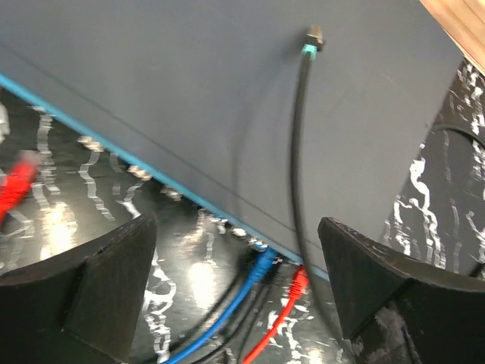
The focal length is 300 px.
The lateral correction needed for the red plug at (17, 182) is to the left.
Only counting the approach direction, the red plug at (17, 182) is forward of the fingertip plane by 5.3 centimeters.
